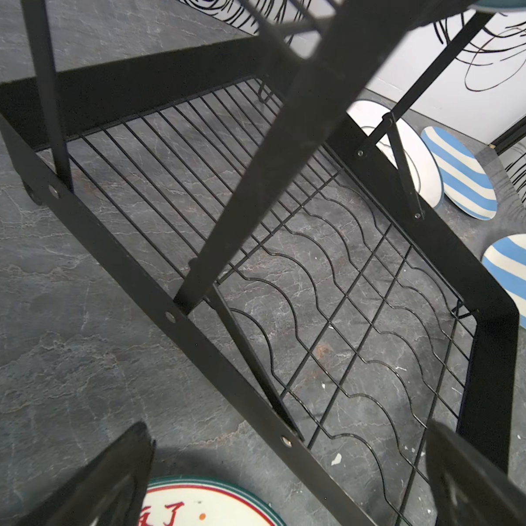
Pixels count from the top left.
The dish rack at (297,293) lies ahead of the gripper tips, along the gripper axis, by 17.8cm.
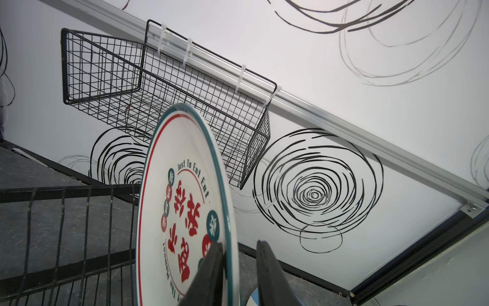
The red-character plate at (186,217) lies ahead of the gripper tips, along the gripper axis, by 3.8cm.
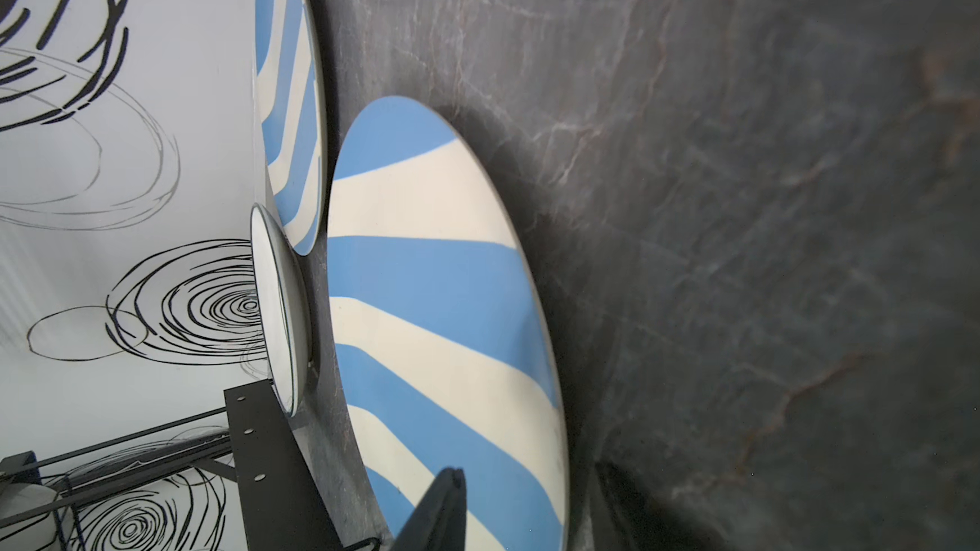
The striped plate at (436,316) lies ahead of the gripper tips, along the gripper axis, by 5.5cm.
